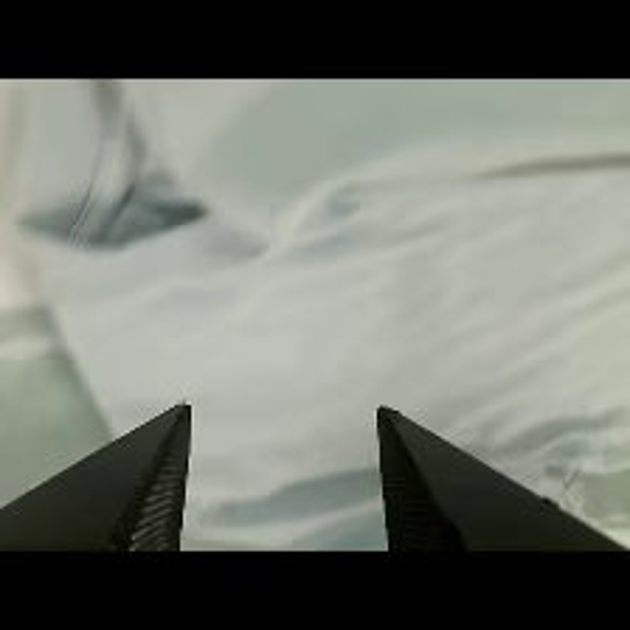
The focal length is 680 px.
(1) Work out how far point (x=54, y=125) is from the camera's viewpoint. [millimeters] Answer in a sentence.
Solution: Measured from the camera, point (x=54, y=125) is 189 millimeters away.
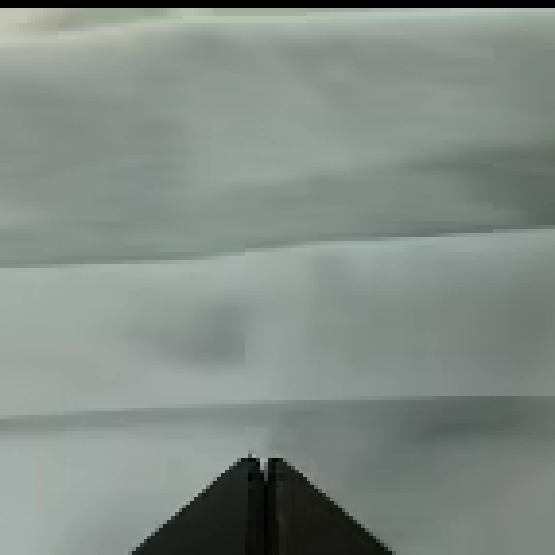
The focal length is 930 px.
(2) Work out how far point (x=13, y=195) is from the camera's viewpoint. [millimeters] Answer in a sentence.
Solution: Measured from the camera, point (x=13, y=195) is 222 millimeters away.
